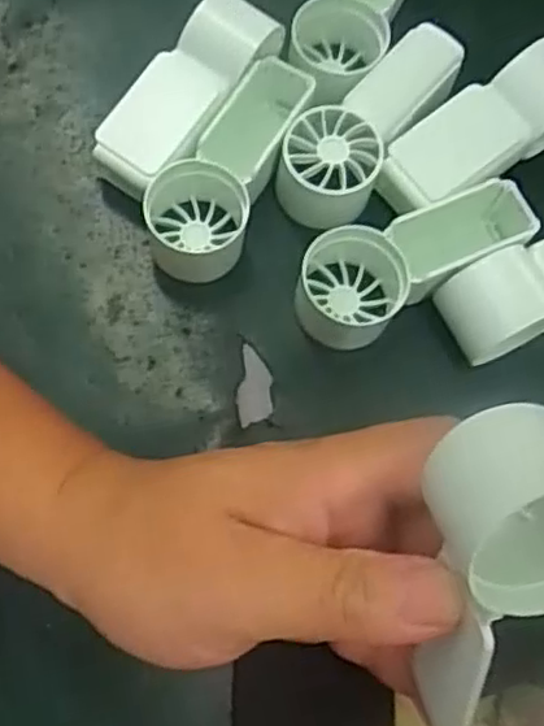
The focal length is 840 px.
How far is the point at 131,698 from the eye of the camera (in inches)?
11.60

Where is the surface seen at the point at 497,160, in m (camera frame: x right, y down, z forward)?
(0.091, -0.082, 0.346)

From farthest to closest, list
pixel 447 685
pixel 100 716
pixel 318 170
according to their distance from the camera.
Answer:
pixel 318 170, pixel 100 716, pixel 447 685

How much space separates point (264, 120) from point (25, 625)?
23.0 cm

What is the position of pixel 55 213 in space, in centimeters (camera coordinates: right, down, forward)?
(-9.1, -6.3, 34.2)

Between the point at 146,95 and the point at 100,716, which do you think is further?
the point at 146,95

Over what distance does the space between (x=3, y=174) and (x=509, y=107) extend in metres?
0.211

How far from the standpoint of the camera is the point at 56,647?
0.981 feet

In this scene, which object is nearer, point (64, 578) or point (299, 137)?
point (64, 578)

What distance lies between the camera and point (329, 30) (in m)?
0.370

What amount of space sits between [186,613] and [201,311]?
6.15 inches

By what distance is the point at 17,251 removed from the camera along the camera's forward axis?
1.105ft

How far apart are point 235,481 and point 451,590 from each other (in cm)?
6.0

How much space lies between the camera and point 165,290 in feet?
1.111

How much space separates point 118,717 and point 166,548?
11.5 cm

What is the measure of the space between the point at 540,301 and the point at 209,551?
0.562 ft

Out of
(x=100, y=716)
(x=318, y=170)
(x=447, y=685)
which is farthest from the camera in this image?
(x=318, y=170)

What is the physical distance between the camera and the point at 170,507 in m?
0.221

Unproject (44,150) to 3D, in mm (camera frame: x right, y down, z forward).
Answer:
(-98, -92, 351)

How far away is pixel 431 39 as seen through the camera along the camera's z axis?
347 mm

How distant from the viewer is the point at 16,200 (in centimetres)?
34.3

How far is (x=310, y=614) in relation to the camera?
208 mm
